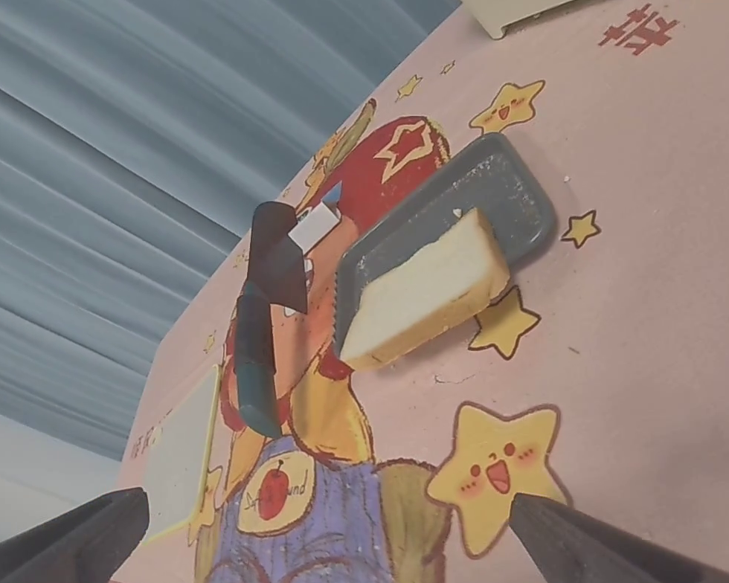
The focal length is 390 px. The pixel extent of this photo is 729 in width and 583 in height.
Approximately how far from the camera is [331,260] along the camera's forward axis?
13.84 inches

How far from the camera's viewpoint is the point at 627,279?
0.140 m

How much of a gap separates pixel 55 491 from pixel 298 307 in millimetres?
3866

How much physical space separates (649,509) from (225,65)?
3.649 feet

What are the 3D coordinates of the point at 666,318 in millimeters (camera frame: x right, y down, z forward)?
(110, 9, 121)

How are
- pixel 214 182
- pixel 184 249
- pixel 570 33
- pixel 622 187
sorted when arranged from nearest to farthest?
pixel 622 187 → pixel 570 33 → pixel 214 182 → pixel 184 249

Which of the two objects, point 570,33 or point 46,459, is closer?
point 570,33

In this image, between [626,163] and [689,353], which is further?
[626,163]

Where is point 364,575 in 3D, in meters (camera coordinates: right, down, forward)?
(0.002, 0.137, 0.160)

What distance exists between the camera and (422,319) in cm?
17.1

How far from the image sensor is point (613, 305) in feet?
0.460

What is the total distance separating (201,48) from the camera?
838 mm

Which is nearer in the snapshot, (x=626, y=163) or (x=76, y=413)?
(x=626, y=163)

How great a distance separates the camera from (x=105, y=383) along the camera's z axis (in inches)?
77.62

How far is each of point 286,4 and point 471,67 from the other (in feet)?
2.359

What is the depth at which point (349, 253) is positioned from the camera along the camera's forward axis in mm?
304

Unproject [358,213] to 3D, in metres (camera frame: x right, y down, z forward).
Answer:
(-0.005, -0.073, 0.357)

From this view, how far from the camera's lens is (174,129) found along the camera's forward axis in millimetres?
988

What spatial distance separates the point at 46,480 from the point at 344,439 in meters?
3.890

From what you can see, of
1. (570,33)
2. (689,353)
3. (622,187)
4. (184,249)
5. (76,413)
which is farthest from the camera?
(76,413)

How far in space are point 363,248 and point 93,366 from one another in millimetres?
2197

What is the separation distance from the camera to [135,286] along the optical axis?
1.431 metres

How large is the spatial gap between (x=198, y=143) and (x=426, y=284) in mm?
1071
